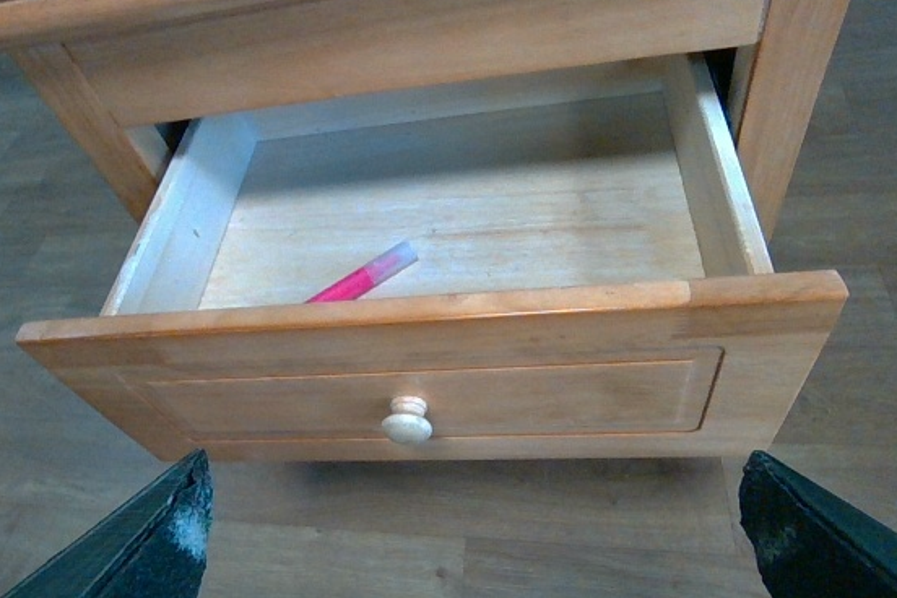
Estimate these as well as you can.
One statement says the drawer at (595, 306) is right of the image centre; another says it is left. Which should be accepted, the first or the second?
The first
Rotate the picture 90 degrees clockwise: which edge, bottom or top, is the drawer at (595, 306) now closer to?
Bottom
